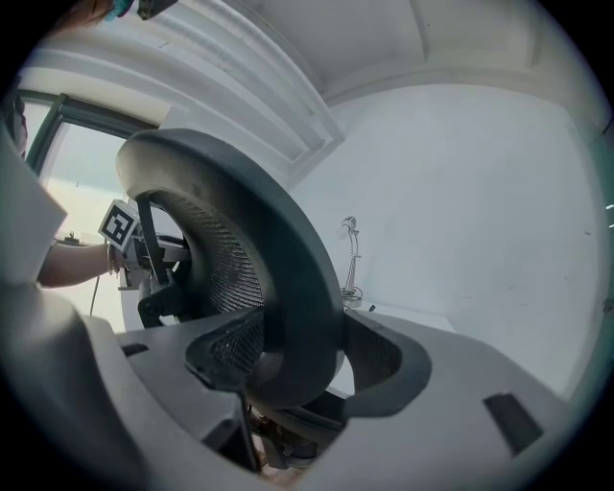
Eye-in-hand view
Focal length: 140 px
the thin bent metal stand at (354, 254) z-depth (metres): 0.691
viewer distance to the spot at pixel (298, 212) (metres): 0.076
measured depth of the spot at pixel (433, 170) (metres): 0.606
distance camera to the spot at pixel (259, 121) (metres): 0.886
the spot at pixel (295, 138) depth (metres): 1.076
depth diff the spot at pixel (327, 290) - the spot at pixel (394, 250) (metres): -0.615
